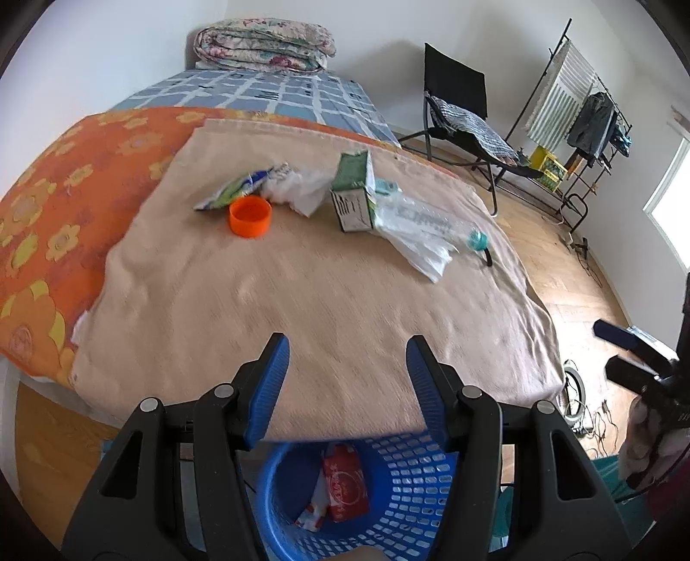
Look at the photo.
Along the viewing direction, how far away is point 384,242, in millimetres? Leave out the unit. Answer: 344
camera distance: point 545,190 less than point 377,329? Answer: no
What's the distance from my viewpoint to point 528,228, in millimetres? Leave out the unit. Answer: 1532
Could you estimate how far point 247,321 is from the camera, in millimetres? Leave out the unit. Answer: 221
